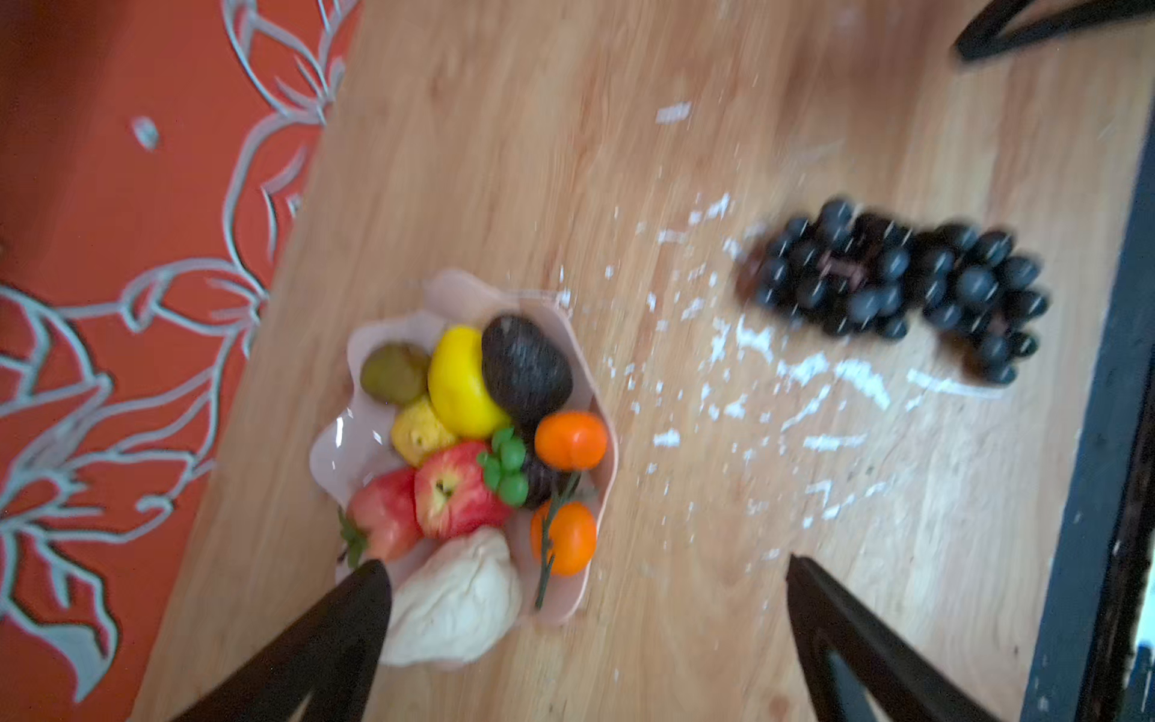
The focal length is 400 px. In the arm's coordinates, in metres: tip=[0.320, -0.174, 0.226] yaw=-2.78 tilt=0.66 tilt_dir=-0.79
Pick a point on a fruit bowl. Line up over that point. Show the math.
Fruit bowl: pixel (450, 290)
Where the gripper would land: (673, 458)
Gap right in the image ≈ -0.164 m
Gap up in the image ≈ 0.122 m
Image right, in the arm's axes = (cos(yaw), sin(yaw)) = (cos(-2.78), sin(-2.78)) = (-0.935, -0.354)
Image up, in the arm's axes = (-sin(yaw), cos(yaw)) = (0.354, -0.935)
Move = gap right · image right + gap up · image up = -0.164 · (-0.935, -0.354) + 0.122 · (0.354, -0.935) = (0.197, -0.056) m
New position = tip + move = (0.320, -0.174) + (0.197, -0.056) = (0.517, -0.230) m
Distance to move = √(0.197² + (-0.056)²) = 0.205 m
Lined up already (within 0.02 m)? 0.205 ≥ 0.02, so no
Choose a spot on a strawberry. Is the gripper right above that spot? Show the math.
Strawberry: pixel (382, 515)
Where the gripper would land: (673, 458)
Gap right in the image ≈ -0.199 m
Gap up in the image ≈ -0.036 m
Image right, in the arm's axes = (cos(yaw), sin(yaw)) = (cos(-2.78), sin(-2.78)) = (-0.935, -0.354)
Image up, in the arm's axes = (-sin(yaw), cos(yaw)) = (0.354, -0.935)
Move = gap right · image right + gap up · image up = -0.199 · (-0.935, -0.354) + (-0.036) · (0.354, -0.935) = (0.173, 0.104) m
New position = tip + move = (0.320, -0.174) + (0.173, 0.104) = (0.493, -0.070) m
Distance to move = √(0.173² + 0.104²) = 0.202 m
Lined up (within 0.02 m)? 0.202 ≥ 0.02, so no
